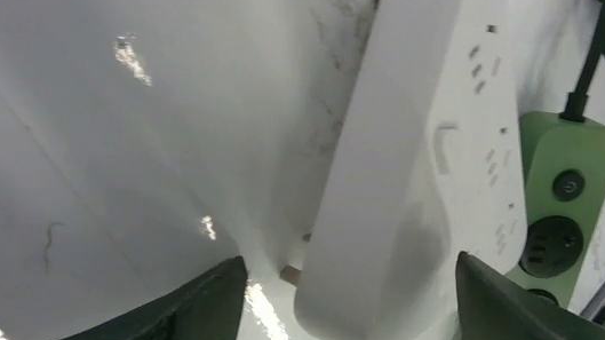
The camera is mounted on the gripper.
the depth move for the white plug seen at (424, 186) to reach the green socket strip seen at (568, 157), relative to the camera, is farther
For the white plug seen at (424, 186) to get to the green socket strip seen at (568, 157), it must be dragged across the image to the right.
